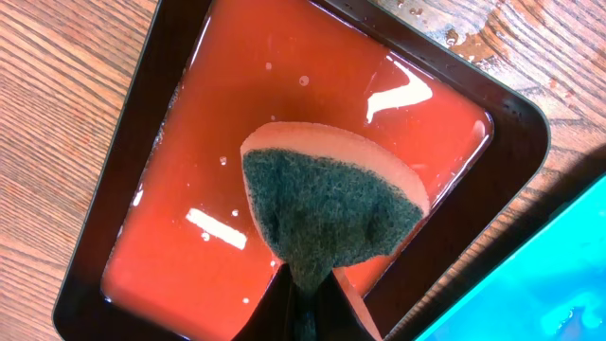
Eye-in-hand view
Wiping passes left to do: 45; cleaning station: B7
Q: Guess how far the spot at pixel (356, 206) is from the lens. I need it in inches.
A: approximately 3.3 inches
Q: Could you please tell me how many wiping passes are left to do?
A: There are 45 wiping passes left to do.
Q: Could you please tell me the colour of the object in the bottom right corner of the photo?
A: Bright blue
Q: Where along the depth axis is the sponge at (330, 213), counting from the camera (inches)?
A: approximately 3.3 inches
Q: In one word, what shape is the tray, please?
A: Rectangular
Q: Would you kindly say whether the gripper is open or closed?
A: Closed on the sponge
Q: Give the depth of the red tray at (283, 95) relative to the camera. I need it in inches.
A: approximately 7.0 inches
